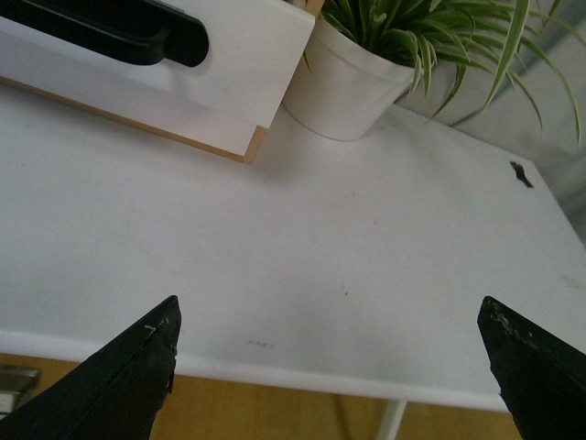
To centre the plant in the photo, should the plant be slid left or right, as seen from the camera?
left
Pulling the plant to centre it in the picture: is the trailing edge its right or left side?
right
